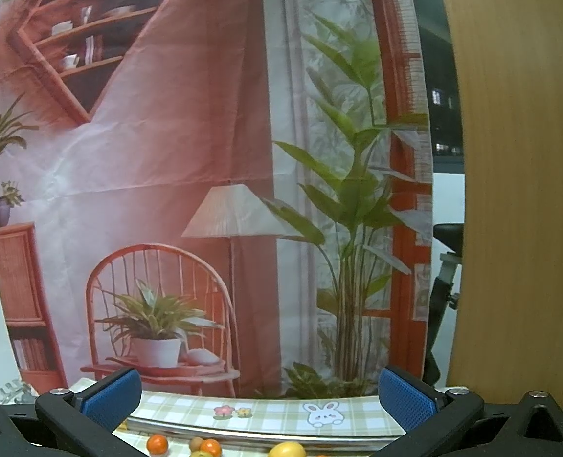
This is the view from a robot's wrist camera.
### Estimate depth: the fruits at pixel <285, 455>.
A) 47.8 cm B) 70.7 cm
A

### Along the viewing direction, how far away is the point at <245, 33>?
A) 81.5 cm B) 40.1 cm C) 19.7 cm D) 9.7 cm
A

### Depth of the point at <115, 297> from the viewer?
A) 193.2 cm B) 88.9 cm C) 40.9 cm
B

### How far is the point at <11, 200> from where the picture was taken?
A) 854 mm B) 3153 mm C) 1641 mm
A

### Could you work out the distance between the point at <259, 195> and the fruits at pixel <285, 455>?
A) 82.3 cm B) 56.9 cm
B

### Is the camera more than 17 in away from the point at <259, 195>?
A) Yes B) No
A

